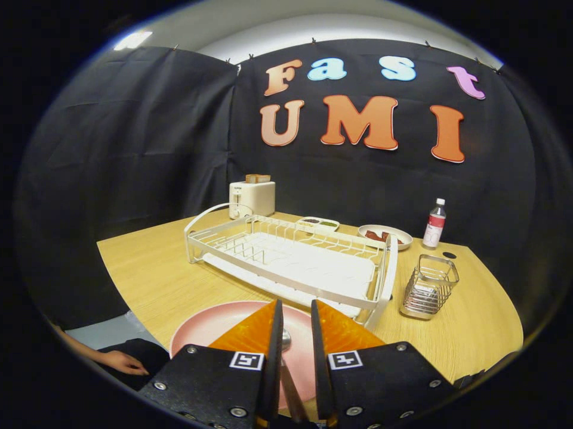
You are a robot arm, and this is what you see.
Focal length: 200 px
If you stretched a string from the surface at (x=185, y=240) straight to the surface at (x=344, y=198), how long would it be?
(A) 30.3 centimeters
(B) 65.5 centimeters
(B)
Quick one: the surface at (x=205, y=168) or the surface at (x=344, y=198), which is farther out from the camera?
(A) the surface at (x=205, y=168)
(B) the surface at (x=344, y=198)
(A)
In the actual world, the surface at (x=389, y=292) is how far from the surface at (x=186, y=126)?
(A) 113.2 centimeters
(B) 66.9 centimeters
(A)
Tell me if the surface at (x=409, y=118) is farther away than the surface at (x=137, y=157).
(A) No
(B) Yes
(A)
